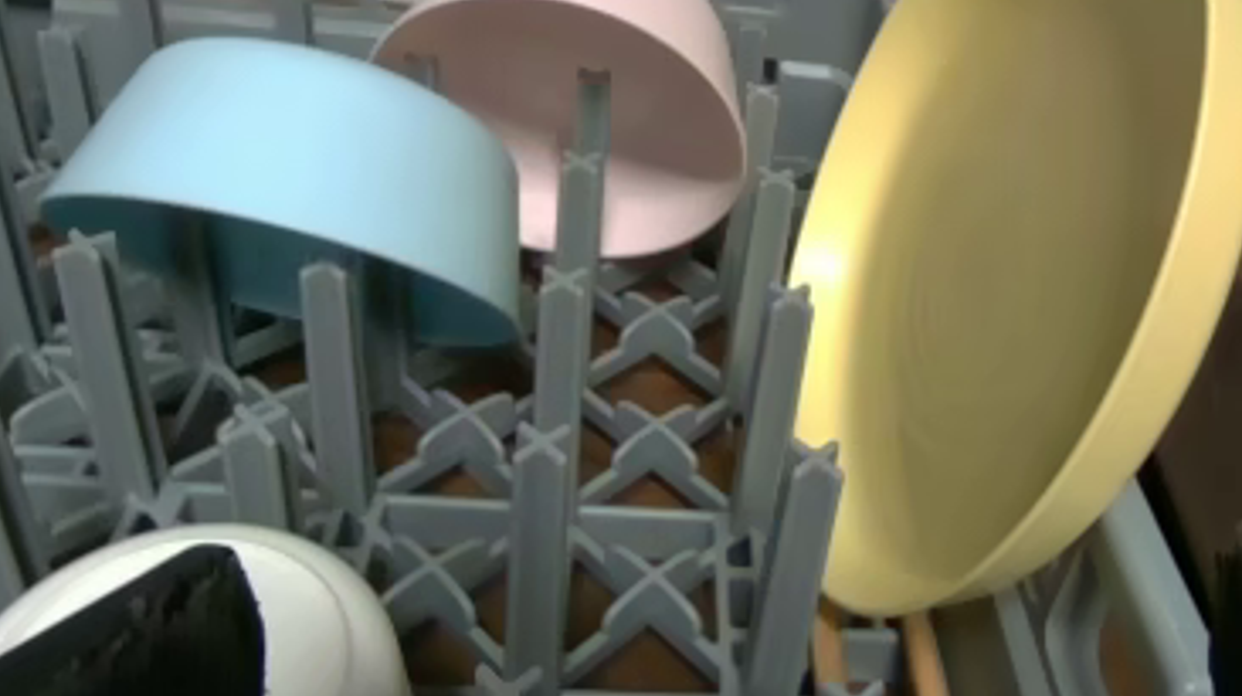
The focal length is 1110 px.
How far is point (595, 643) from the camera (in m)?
0.258
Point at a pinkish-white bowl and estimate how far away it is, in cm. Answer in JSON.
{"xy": [558, 5], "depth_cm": 30.4}
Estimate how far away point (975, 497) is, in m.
0.243
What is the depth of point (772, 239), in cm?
30.7
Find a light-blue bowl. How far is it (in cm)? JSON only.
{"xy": [262, 140], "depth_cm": 23.9}
